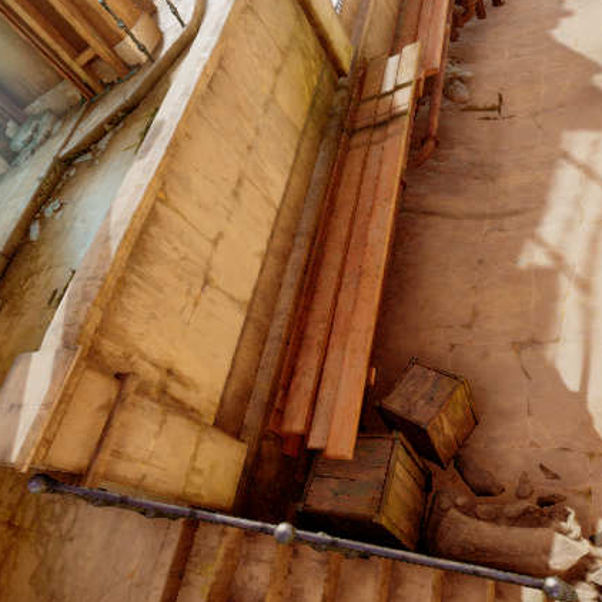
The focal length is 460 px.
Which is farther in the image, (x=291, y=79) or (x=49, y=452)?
(x=291, y=79)

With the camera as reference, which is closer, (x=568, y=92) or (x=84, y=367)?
(x=84, y=367)

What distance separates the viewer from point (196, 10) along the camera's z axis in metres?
8.49

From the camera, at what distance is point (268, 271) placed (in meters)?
3.99

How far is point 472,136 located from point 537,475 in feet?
17.1

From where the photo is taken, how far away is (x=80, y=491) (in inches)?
90.6

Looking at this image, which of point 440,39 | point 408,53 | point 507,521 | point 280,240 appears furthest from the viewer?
point 440,39

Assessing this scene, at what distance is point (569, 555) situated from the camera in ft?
8.98

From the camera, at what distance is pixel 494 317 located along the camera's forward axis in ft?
15.2

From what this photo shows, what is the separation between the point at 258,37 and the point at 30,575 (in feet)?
15.7

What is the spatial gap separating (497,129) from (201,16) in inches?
211

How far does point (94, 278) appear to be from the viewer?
2.72m

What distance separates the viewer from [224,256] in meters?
3.59

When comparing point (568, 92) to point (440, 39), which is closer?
point (440, 39)

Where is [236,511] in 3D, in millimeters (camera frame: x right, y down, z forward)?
(-454, 1493, 3108)

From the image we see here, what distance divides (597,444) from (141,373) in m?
3.45

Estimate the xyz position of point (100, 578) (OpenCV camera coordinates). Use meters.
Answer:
(-1.37, 1.91, 3.04)

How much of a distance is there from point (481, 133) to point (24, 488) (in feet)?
23.5

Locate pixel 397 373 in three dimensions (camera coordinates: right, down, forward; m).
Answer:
(1.02, 0.77, 4.68)

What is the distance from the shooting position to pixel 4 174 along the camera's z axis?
9.70 meters

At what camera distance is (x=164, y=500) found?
310cm

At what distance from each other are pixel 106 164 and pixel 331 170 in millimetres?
4123

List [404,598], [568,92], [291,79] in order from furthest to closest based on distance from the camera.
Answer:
[568,92] > [291,79] > [404,598]
